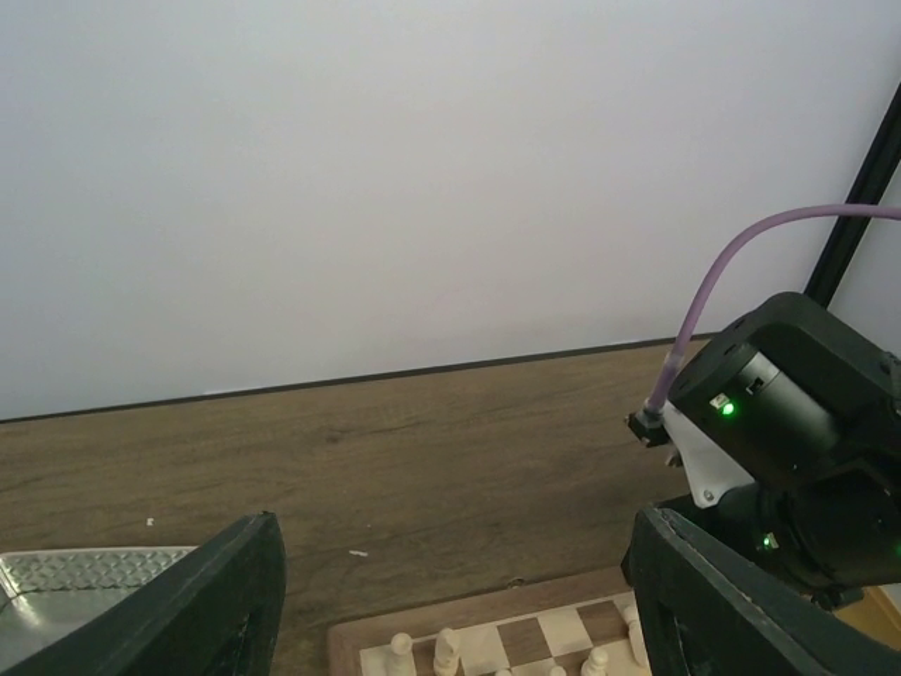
the board at x=532, y=627 L/R of the fingertips:
right
the board at x=532, y=627 offset from the fingertips along pointing direction:
8 in
TCP vertical move in camera frame for the board at x=532, y=627:
down
